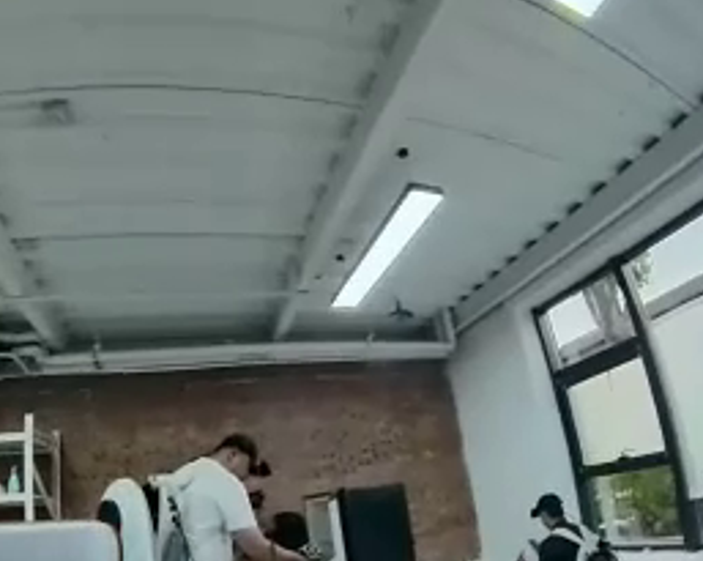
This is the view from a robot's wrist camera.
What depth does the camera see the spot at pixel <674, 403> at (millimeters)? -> 2416
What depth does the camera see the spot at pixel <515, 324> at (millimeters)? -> 3556
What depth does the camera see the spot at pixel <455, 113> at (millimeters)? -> 2073
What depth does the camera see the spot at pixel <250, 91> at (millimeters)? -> 1751
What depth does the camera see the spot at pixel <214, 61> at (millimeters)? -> 1588
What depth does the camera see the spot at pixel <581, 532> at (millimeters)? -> 2093
